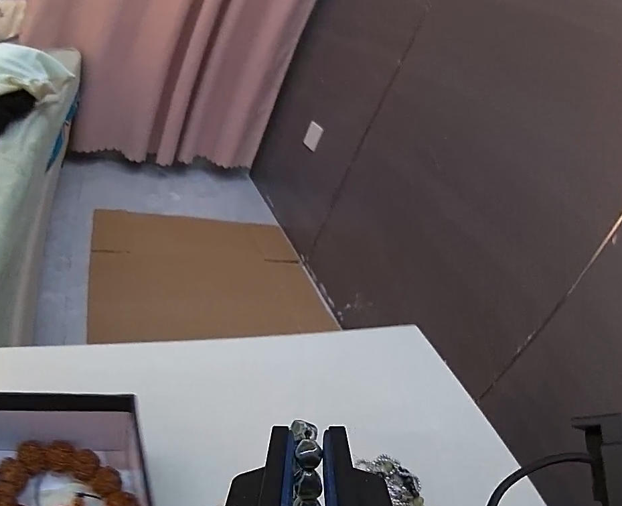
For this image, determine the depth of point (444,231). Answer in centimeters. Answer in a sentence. The camera is separated from point (444,231) by 88.9 centimetres.
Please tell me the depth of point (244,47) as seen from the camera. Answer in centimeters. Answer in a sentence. The distance from the camera to point (244,47) is 143.9 centimetres.
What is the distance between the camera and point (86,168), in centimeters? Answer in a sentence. Relative to the camera, point (86,168) sits at a depth of 143.3 centimetres.
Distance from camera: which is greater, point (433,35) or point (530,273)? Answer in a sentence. Between point (433,35) and point (530,273), the one lying at greater depth is point (433,35).
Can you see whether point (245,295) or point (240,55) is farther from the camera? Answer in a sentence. Between point (245,295) and point (240,55), the object deeper in the scene is point (240,55).
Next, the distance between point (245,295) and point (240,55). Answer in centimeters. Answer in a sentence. Measured in 3D, the distance from point (245,295) to point (240,55) is 94.6 centimetres.
